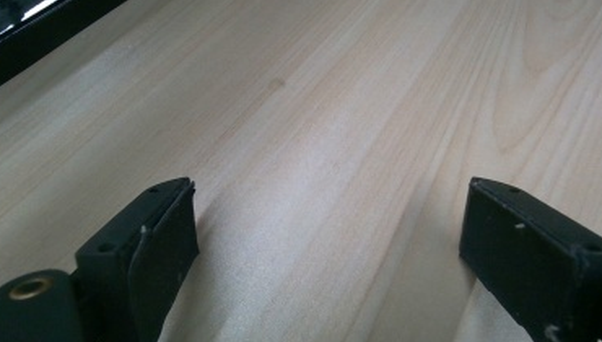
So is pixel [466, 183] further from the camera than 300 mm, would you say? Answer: No
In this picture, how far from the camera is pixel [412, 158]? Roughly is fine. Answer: 123 mm or so.
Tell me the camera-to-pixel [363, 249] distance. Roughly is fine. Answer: Maybe 107 mm.
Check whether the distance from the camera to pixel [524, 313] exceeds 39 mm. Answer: Yes
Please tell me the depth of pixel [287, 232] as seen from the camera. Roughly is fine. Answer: It's roughly 108 mm from the lens.
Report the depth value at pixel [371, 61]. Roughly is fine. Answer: I'd say 146 mm.
